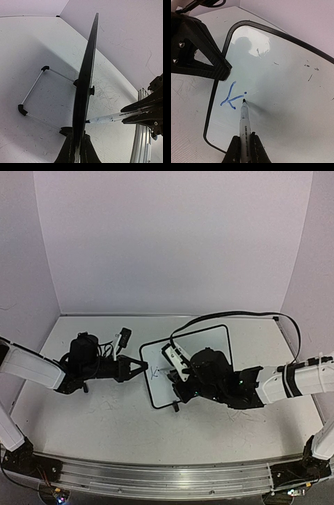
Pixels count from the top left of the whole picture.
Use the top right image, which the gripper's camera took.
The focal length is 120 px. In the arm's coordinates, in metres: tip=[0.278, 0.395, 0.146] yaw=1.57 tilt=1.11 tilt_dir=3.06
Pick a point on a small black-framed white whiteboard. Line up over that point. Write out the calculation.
Small black-framed white whiteboard: pixel (292, 88)
Where the gripper would land: (247, 141)
Error right in the image: about 0.047 m
Error up in the image: about 0.051 m
Image right, in the arm's axes = (cos(yaw), sin(yaw)) = (cos(1.57), sin(1.57)) = (0.001, 1.000)
Image up, in the arm's axes = (-sin(yaw), cos(yaw)) = (-1.000, 0.001)
Move = error right * image right + error up * image up = 0.047 * (0.001, 1.000) + 0.051 * (-1.000, 0.001) = (-0.051, 0.047) m
Goal = tip + move = (0.278, 0.395) + (-0.051, 0.047) = (0.227, 0.442) m
Length of the move = sqrt((-0.051)^2 + 0.047^2) = 0.069 m
Lined up already (within 0.02 m)? 0.069 >= 0.02, so no
